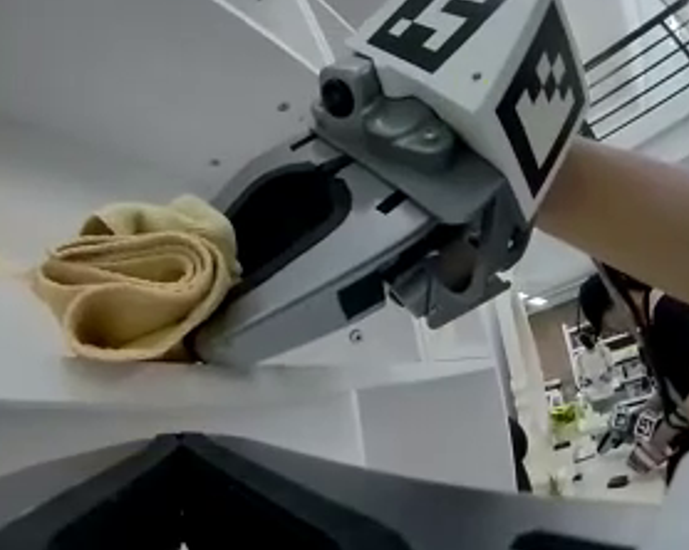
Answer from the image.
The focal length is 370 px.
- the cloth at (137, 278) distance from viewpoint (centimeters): 11.3
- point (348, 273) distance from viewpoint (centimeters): 13.3
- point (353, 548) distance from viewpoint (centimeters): 5.8
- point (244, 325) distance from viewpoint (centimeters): 13.1
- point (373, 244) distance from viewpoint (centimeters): 13.5
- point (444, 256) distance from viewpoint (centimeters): 16.9
